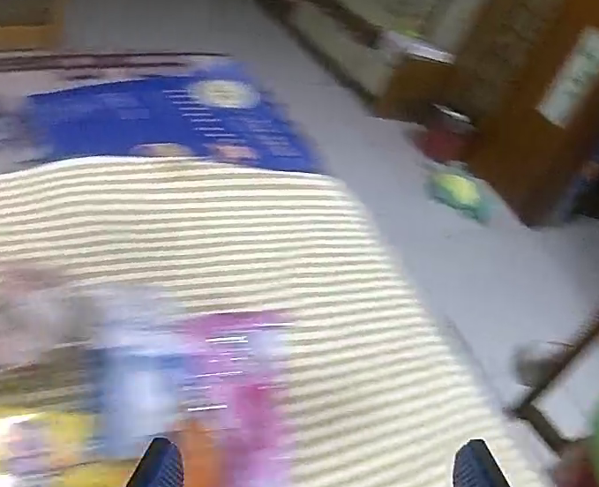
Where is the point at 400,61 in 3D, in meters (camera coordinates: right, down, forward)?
(0.478, -0.889, 2.490)

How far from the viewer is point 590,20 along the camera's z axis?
195.5 centimetres

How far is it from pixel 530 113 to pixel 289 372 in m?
2.310

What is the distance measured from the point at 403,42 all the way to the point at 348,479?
2.567 meters

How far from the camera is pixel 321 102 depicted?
254.7 cm

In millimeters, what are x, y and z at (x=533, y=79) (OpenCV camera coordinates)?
(1049, -776, 2243)

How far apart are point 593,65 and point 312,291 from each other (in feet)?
7.144

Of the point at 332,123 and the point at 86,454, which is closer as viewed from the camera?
the point at 86,454

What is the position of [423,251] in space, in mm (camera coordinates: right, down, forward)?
(439, 25, 1904)

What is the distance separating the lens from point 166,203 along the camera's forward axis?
417 millimetres

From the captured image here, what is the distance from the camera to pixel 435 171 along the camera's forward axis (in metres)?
2.417

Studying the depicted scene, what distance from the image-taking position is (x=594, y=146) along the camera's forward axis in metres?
2.170

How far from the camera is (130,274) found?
0.358 metres

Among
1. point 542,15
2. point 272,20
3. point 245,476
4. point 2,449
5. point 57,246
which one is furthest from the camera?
point 272,20

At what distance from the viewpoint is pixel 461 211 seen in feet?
7.310

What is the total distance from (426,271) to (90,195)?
61.18 inches

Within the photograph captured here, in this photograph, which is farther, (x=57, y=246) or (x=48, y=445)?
(x=57, y=246)

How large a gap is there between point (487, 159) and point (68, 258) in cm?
242.3

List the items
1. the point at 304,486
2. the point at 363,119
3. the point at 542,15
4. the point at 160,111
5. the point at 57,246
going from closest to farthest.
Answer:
the point at 304,486
the point at 57,246
the point at 160,111
the point at 542,15
the point at 363,119

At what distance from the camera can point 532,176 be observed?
2.320 meters

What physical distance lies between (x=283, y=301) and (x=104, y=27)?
2562 mm

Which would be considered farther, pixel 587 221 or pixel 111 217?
pixel 587 221

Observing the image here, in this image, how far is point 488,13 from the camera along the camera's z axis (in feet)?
7.750
